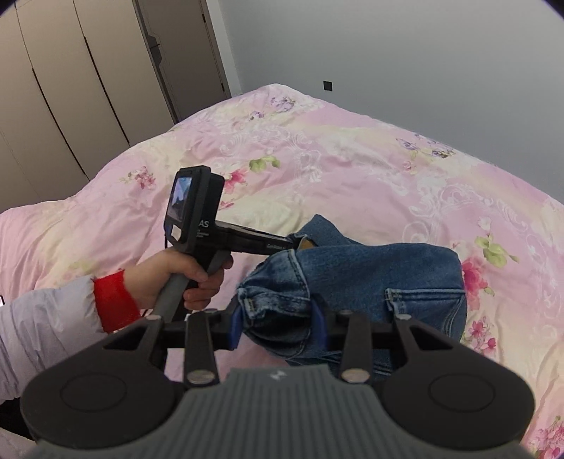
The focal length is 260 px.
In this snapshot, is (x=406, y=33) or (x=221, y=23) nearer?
(x=406, y=33)

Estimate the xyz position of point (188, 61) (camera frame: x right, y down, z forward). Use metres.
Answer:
(-0.968, -1.848, 2.184)

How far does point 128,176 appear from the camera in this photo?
2.173 ft

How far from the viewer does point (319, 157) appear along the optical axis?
0.64 meters

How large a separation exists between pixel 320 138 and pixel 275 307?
2.177 ft

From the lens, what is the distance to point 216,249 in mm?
279

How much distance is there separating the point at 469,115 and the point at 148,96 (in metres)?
2.33

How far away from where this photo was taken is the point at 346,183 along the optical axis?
0.56 meters

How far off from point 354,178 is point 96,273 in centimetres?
59.1

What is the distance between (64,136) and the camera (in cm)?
129.9

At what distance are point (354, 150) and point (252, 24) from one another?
2376 mm

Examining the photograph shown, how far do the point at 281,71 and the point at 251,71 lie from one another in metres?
0.48

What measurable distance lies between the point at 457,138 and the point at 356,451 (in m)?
2.02

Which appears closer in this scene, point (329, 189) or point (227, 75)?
point (329, 189)

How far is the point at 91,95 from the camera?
4.281 ft

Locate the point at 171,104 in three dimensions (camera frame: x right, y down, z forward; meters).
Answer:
(-1.134, -1.389, 2.333)

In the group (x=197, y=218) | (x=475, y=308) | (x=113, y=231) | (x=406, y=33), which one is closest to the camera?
(x=197, y=218)

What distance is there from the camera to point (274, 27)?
1863mm

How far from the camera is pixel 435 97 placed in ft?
4.54

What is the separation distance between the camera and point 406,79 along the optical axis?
1455 millimetres

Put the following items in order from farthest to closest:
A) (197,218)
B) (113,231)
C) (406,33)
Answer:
(406,33) → (113,231) → (197,218)

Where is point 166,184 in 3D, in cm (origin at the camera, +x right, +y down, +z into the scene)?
(-32.1, -15.2, 68.6)

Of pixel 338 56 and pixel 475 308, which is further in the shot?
pixel 338 56
